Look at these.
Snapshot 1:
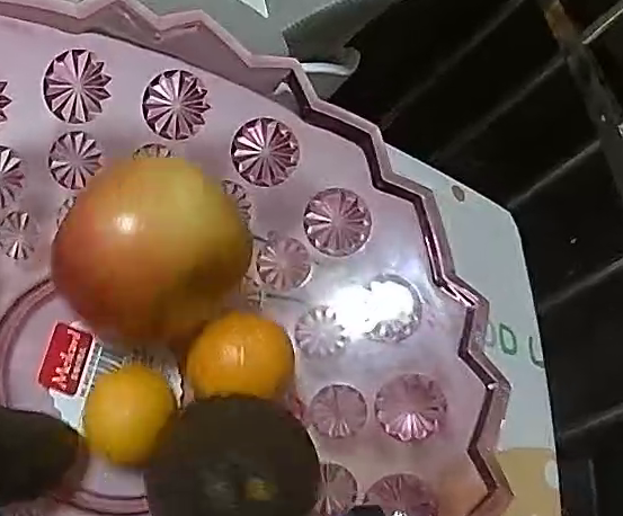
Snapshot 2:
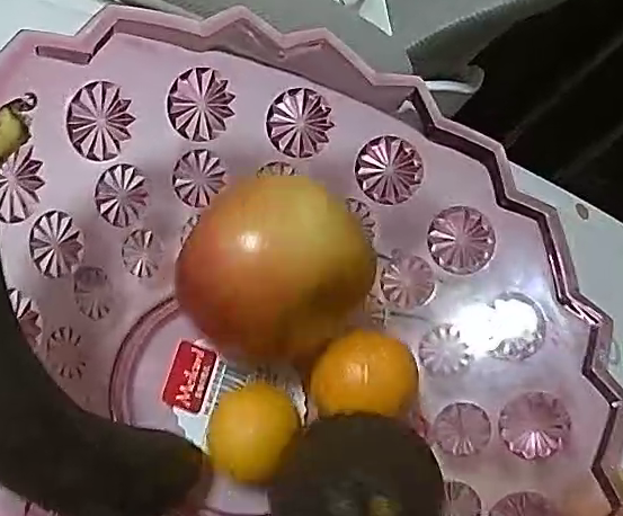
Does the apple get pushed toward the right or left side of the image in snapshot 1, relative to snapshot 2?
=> Left
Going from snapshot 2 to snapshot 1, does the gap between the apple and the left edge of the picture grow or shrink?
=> Shrink
